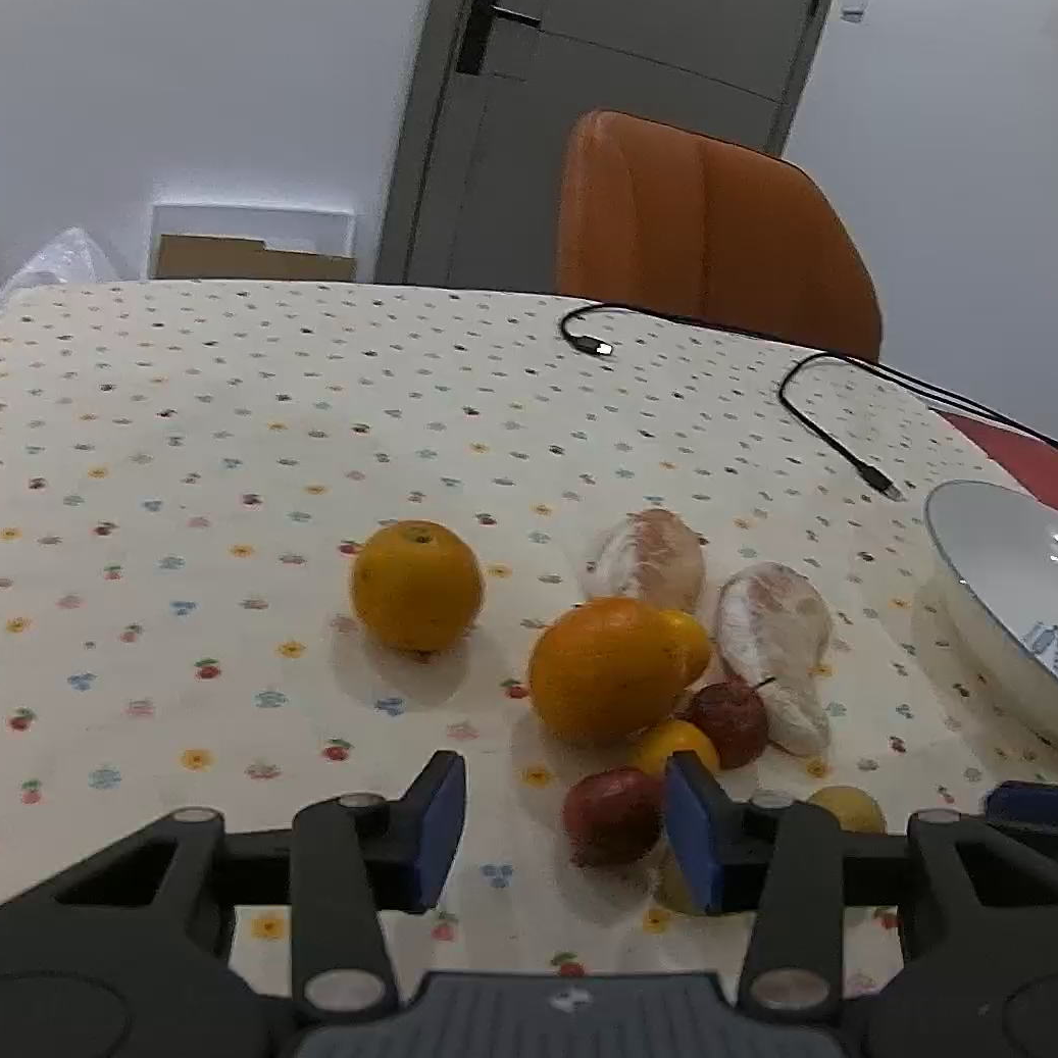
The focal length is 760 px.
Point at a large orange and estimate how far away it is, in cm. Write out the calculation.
Location: (608, 669)
Opposite edges: (532, 702), (680, 636)
Apparent span = √((680 - 532)² + (702 - 636)²) = 162 px
Real span ≈ 4.3 cm
Depth = focal length · real span / apparent span = 760 · 4.3 / 162 = 20.2 cm
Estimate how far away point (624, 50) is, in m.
1.367
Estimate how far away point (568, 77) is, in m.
1.382
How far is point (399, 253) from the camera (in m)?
1.550
